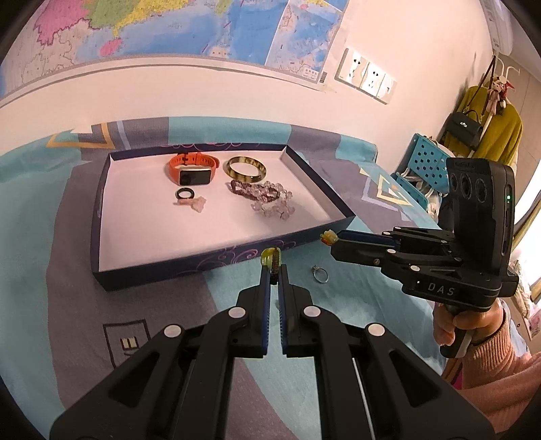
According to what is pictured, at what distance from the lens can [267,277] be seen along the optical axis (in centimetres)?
10.8

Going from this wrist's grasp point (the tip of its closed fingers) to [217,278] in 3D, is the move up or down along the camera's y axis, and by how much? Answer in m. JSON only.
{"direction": "down", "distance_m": 0.020}

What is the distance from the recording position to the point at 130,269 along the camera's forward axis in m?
0.127

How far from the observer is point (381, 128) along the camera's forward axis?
23.05 inches

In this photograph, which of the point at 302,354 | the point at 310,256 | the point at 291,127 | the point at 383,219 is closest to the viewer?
the point at 302,354

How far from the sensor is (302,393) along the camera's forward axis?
4.77 inches

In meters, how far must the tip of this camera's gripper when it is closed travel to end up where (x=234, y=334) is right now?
0.062

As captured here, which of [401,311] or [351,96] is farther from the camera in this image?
[351,96]

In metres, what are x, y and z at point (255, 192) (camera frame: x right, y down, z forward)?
(-0.021, -0.034, 0.269)

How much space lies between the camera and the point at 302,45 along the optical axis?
29.9 cm

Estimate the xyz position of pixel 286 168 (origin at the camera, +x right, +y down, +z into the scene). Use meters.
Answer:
(0.026, -0.087, 0.358)

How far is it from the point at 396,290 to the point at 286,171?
25.5 centimetres

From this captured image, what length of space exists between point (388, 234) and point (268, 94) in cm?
34.0

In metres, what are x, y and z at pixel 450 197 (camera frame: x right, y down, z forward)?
(1.001, -0.116, 0.842)

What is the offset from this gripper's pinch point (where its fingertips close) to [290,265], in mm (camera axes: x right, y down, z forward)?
(20, 14, 84)

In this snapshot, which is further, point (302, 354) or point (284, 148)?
point (284, 148)

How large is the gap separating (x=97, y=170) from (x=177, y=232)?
0.584 ft

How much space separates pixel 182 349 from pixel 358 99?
0.603 meters

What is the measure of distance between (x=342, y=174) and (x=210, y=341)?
40.9 centimetres

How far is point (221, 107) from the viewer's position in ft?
1.107

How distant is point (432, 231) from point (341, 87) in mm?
407

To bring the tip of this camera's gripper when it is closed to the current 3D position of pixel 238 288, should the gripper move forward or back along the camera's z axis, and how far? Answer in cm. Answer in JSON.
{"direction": "forward", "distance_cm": 4.9}

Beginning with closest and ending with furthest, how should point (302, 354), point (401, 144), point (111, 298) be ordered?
point (302, 354)
point (111, 298)
point (401, 144)

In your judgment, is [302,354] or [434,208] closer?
[302,354]

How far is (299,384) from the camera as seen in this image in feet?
0.416

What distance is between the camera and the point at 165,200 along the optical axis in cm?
22.0

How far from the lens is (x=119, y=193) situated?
0.203 m
